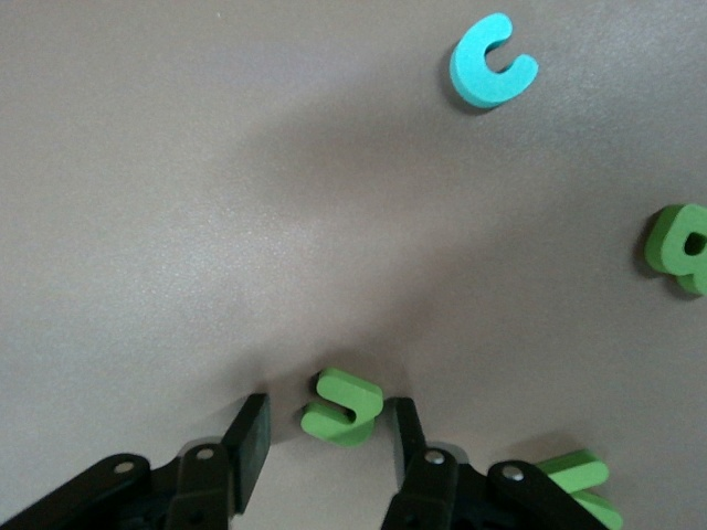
Operator: between pixel (104, 508) and pixel (63, 36) which is further from camera
Robot: pixel (63, 36)
Operator: What's the range from the camera to pixel (424, 353)? Measure in inches. No need to be exact. Just the number.
Robot: 6
Operator: What is the true 3D distance from pixel (104, 508) to pixel (63, 36)? Measure in inches. No need to be exact. Just the number.
Robot: 6
Operator: Give me the depth of pixel (372, 368). Measure in inches. No need to be exact. Just the number.
Robot: 6
Operator: Tell me the distance between the camera and pixel (283, 234). Measure in inches. No need to be exact. Just the number.
Robot: 6
Operator: What depth would a depth sensor at the camera report for pixel (107, 187)? Measure in inches. No need to be exact. Just the number.
Robot: 6
